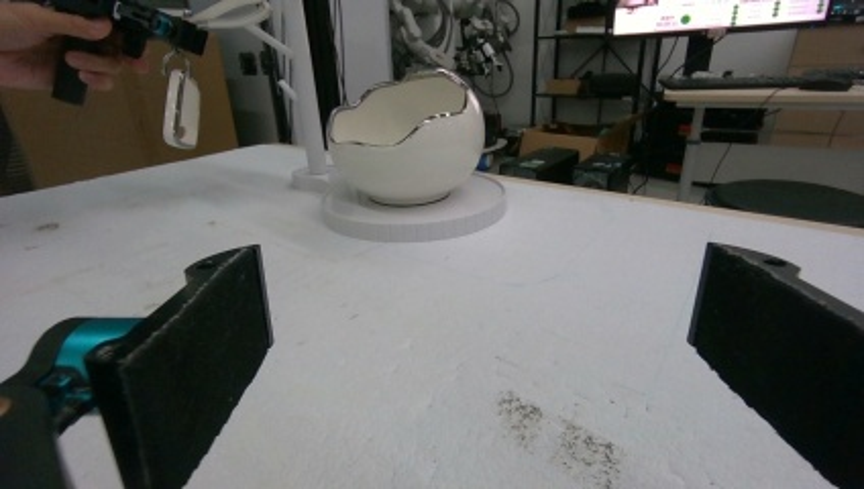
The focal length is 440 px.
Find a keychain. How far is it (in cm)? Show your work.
Location: (184, 94)
Edge pixels: (179, 51), (182, 147)
Apparent span = √((182 - 179)² + (147 - 51)²) = 96 px
Physical span ≈ 8.7 cm
Depth = focal length × physical span / apparent span = 440 × 8.7 / 96 = 39.9 cm
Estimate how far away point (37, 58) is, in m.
0.392
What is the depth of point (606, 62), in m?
2.984
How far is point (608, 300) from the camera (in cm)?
25.1
